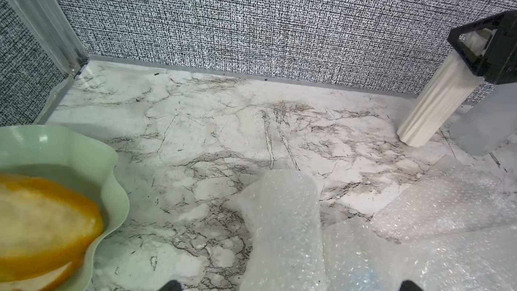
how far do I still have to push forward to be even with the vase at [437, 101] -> 11.4 inches
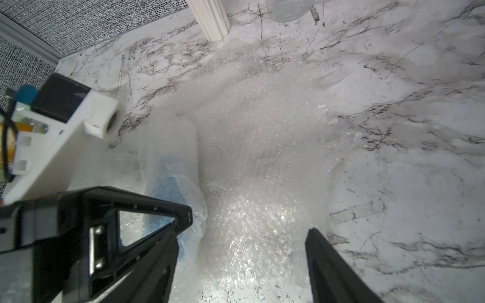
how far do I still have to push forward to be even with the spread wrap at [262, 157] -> 6.5 inches
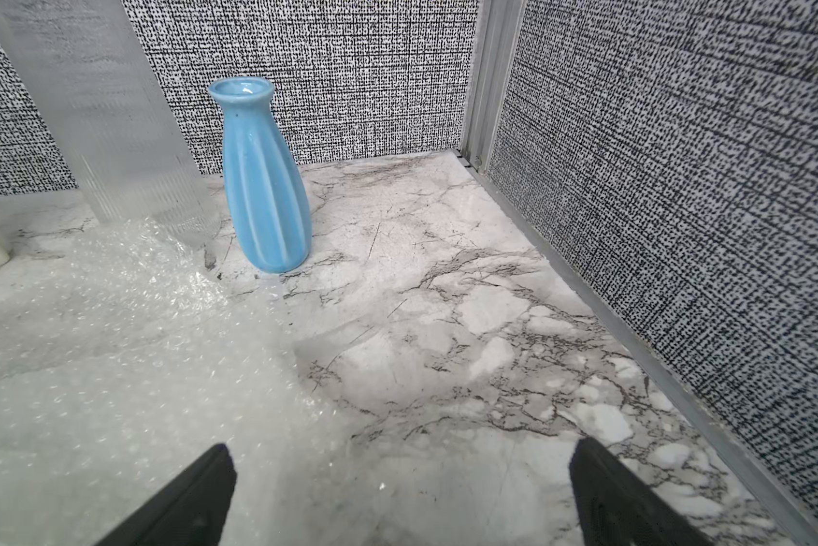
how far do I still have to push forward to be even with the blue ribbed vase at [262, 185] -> 6.3 inches
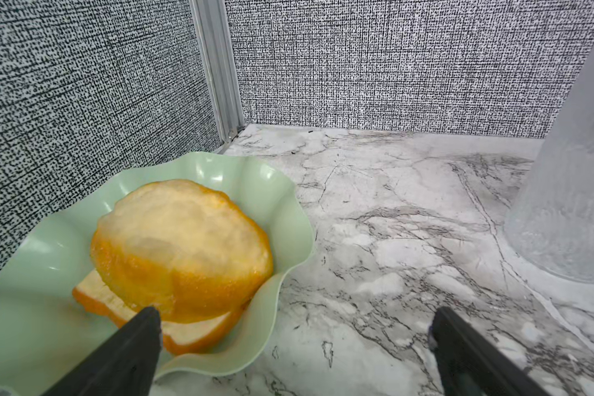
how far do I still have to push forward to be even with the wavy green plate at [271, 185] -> 6.5 inches
